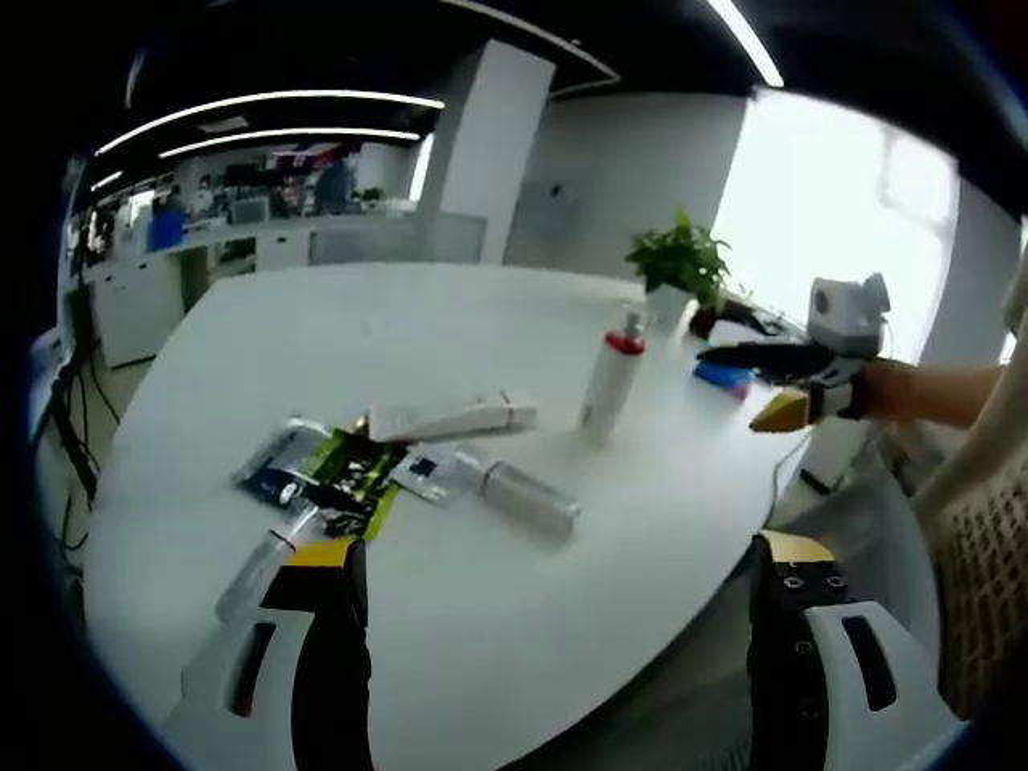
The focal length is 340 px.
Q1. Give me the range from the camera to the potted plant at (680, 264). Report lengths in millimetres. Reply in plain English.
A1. 907 mm.

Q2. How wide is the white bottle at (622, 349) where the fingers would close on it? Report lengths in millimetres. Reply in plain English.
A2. It measures about 45 mm.

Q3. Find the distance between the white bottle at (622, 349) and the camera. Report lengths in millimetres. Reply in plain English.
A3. 340 mm or so.

